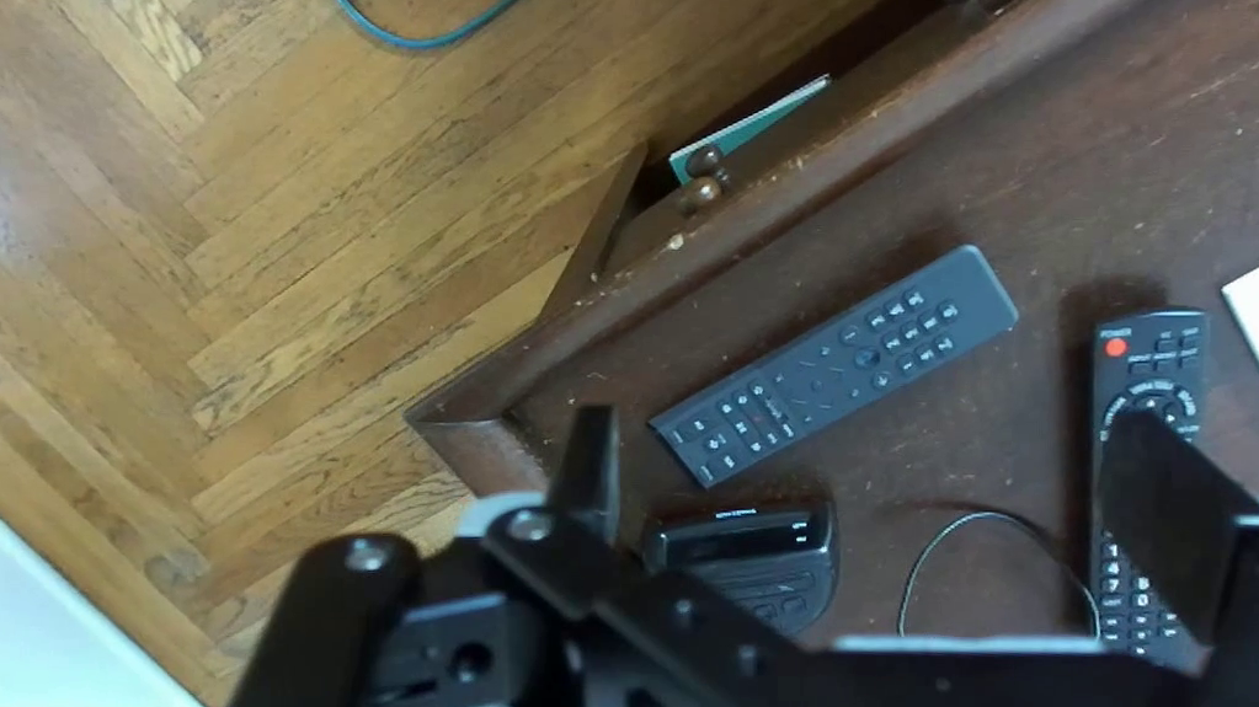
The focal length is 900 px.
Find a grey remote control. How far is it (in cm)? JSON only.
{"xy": [833, 368], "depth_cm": 41.3}
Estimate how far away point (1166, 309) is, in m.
0.395
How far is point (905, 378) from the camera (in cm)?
41.1
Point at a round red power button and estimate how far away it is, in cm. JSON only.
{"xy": [1116, 348], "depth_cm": 39.9}
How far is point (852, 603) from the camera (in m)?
0.492
